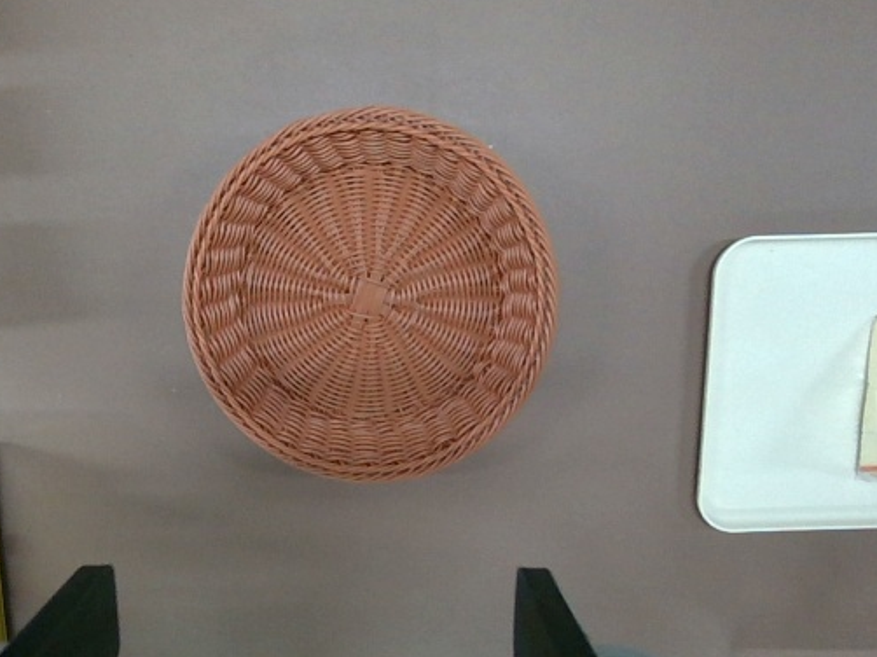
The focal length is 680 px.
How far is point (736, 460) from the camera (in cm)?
60.5
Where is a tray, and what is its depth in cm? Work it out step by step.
Position in the image: (795, 297)
Edges: (811, 236), (811, 528)
Apparent size = 528 - 236 = 292 px
Physical size: about 26.4 cm
Distance = focal length * physical size / apparent size = 680 * 26.4 / 292 = 61.5 cm
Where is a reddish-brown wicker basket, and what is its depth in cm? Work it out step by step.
Position in the image: (372, 268)
Edges: (239, 426), (502, 163)
Apparent size = sqrt((502 - 239)^2 + (426 - 163)^2) = 372 px
Physical size: about 29.0 cm
Distance = focal length * physical size / apparent size = 680 * 29.0 / 372 = 53.0 cm
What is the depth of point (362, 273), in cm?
56.6
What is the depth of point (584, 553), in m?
0.627
